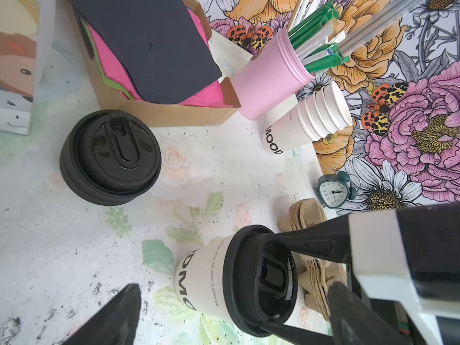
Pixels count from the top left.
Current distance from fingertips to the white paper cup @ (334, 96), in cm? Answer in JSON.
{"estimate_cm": 38.0}
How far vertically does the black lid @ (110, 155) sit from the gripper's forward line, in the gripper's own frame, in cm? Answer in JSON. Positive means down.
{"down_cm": -1.9}
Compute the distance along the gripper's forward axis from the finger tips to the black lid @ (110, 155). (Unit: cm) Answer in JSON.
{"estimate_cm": 11.8}
